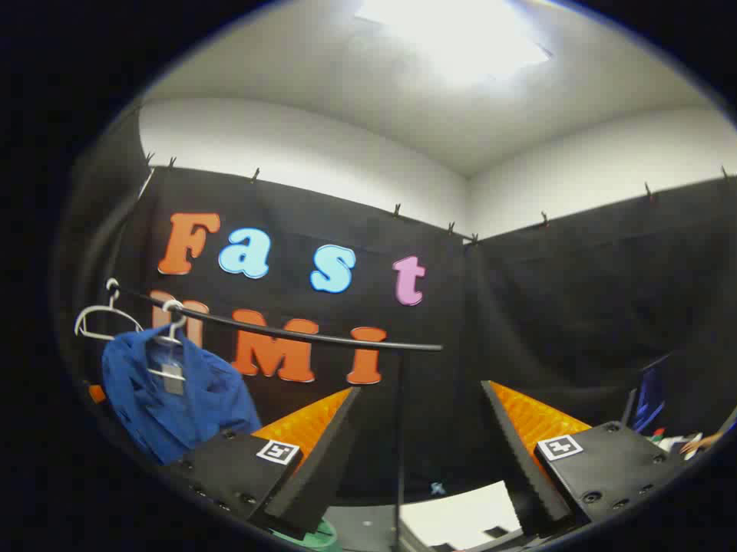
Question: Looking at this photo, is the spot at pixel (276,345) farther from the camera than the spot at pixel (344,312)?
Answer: No.

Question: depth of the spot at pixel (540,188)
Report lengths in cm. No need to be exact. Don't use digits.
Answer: One hundred sixty-five centimetres.

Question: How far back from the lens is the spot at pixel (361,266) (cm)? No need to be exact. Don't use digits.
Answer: One hundred nineteen centimetres.

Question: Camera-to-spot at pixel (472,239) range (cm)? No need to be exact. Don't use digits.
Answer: One hundred fifty-two centimetres.

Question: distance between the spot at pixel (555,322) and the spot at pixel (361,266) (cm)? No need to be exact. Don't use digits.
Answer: One hundred centimetres.

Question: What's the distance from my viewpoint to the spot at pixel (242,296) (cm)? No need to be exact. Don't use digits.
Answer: Ninety-three centimetres.

